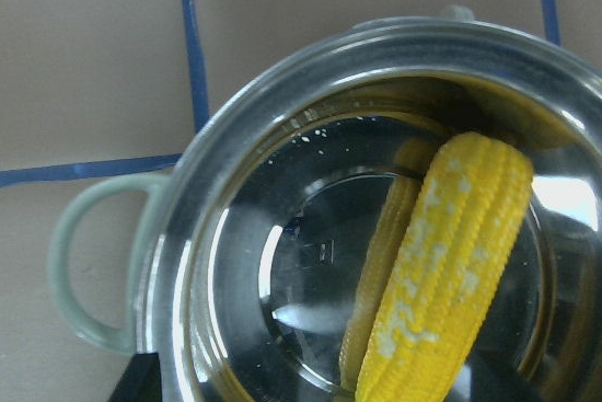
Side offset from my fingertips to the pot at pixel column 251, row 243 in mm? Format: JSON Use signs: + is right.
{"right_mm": -25}

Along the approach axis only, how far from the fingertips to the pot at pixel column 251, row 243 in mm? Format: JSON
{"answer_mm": 127}

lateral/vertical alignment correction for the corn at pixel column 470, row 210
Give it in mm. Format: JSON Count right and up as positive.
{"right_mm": 80, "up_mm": 34}

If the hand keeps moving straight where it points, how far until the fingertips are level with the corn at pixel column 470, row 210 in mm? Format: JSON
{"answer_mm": 85}

